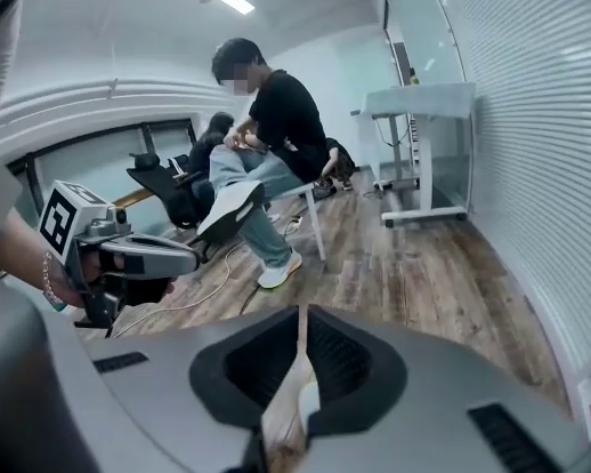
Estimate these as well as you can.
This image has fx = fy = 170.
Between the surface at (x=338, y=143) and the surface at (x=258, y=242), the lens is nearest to the surface at (x=258, y=242).
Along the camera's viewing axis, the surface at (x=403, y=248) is 83 cm out.
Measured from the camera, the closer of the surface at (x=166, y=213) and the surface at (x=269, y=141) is the surface at (x=269, y=141).
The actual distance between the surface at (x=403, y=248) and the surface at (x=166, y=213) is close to 313 cm.
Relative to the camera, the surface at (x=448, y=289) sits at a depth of 53 cm.
